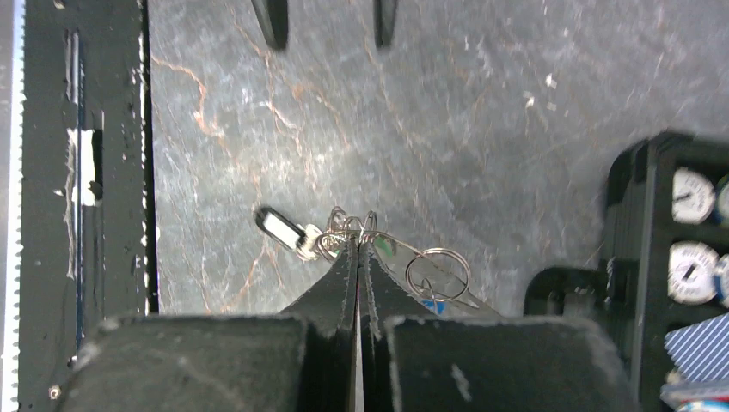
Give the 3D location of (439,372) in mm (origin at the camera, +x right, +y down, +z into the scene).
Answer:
(6, 14, 31)

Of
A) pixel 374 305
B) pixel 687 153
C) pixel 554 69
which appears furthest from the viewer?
pixel 554 69

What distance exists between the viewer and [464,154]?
307 mm

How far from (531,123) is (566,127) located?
1.11 inches

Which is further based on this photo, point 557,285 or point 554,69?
point 554,69

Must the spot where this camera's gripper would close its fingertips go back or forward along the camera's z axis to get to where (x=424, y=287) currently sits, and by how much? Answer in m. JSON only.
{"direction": "forward", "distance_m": 0.145}

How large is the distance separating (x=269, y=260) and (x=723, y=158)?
1.065 feet

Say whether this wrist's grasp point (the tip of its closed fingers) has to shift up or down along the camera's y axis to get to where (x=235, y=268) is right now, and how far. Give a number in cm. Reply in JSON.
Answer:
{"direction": "down", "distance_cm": 3.4}

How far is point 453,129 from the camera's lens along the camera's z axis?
1.018 feet

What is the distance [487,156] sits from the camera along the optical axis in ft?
1.000

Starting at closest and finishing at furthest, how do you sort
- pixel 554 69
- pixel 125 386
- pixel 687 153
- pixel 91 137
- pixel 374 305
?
pixel 125 386 < pixel 374 305 < pixel 687 153 < pixel 554 69 < pixel 91 137

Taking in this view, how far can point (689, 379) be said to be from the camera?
0.226 m

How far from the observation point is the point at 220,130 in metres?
0.326

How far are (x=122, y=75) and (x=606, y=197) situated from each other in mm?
434

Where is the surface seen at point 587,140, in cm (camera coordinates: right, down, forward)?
(18.3, -5.5, 30.0)

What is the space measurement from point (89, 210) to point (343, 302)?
13.23 inches

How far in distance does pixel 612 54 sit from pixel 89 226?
1.547 feet

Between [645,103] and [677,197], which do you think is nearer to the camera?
[677,197]

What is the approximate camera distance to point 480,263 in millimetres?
294

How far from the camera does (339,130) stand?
1.043ft

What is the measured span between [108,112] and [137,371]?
38.7 cm

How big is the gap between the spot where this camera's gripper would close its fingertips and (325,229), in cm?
16.1

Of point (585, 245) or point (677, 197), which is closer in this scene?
point (677, 197)

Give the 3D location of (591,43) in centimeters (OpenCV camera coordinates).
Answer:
(19.4, -13.9, 31.1)

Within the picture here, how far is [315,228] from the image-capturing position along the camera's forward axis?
0.307 meters

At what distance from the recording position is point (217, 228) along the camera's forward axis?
0.314m

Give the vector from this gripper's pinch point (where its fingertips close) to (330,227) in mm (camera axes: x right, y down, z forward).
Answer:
(-25, 0, 156)
